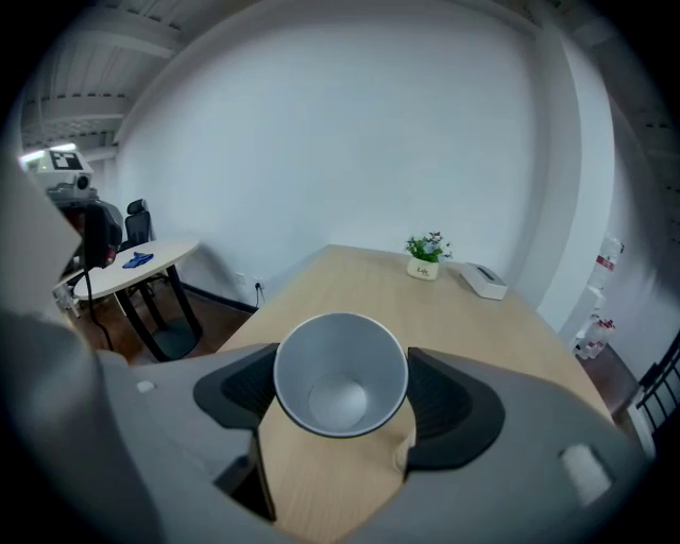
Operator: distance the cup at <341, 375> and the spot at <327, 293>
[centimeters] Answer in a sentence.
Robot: I get 38.5 cm.
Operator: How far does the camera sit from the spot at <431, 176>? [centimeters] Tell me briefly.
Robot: Approximately 68.0 cm.
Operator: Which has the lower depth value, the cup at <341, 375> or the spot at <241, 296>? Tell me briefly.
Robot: The cup at <341, 375>.
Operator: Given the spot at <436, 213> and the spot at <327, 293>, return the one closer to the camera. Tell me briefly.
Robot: the spot at <327, 293>
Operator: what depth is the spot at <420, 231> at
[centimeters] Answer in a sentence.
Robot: The camera is 81.1 cm from the spot at <420, 231>.
